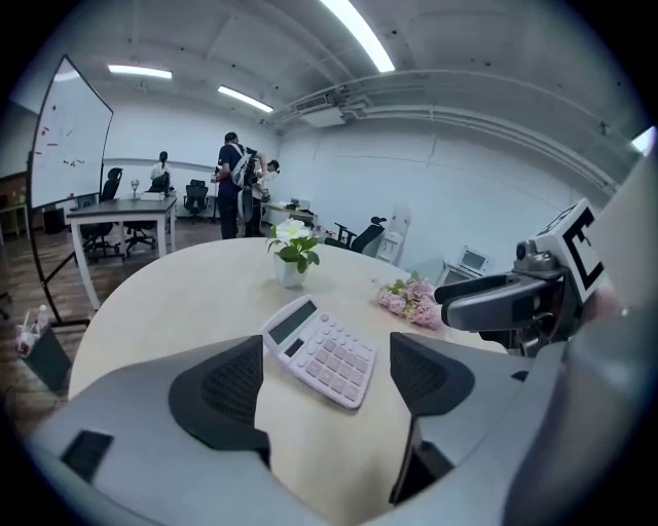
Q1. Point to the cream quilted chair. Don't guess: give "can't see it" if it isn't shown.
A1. can't see it

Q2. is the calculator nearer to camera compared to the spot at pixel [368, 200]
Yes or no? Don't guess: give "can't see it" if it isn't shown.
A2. yes

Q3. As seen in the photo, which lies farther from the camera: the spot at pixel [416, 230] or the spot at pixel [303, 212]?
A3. That's the spot at pixel [303, 212].

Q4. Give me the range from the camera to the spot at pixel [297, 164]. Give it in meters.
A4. Estimated at 4.01 m.

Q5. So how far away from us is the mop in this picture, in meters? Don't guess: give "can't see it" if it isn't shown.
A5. can't see it

